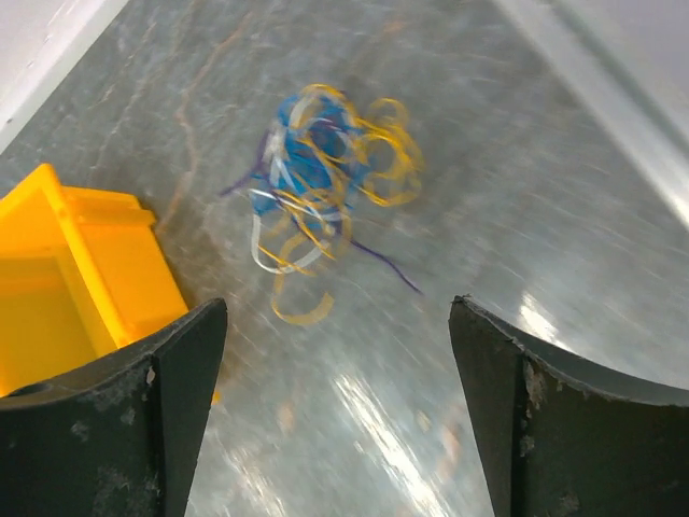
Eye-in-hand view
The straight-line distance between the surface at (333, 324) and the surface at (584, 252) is 6.2 inches.
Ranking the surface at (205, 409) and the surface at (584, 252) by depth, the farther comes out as the surface at (584, 252).
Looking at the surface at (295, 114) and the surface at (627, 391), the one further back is the surface at (295, 114).
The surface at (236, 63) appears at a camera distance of 11.9 inches.
